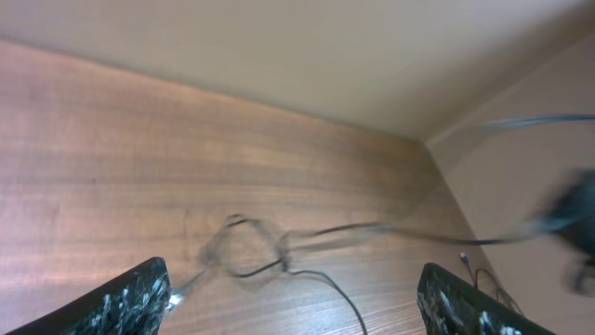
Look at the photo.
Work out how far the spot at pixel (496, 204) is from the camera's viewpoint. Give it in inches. Looks like 38.5 in.
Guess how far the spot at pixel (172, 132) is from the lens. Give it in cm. Roughly 54.9 cm.
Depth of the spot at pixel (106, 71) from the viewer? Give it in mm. Maybe 539 mm.
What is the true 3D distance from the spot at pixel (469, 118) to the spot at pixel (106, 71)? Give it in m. ~1.089 m
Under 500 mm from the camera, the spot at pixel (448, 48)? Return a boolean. false
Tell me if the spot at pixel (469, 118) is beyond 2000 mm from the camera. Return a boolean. false
